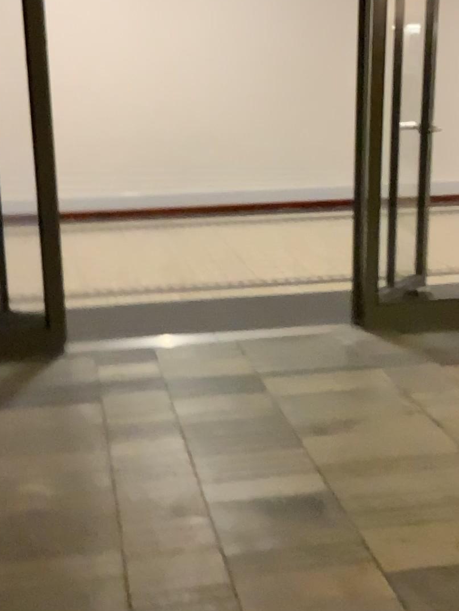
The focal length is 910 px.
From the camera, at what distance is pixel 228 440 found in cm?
368

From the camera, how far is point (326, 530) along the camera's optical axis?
300 cm

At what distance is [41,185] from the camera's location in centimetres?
454

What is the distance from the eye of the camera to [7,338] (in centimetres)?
486

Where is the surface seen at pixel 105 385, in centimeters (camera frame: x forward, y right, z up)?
(429, -58, -37)

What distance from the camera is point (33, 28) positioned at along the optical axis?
14.2 feet

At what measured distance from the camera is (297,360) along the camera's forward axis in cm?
459

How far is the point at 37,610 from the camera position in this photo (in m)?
2.59

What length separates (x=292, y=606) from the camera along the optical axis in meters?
2.59

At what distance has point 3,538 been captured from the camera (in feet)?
9.74

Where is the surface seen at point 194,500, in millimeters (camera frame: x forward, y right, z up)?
(3192, -120, -677)
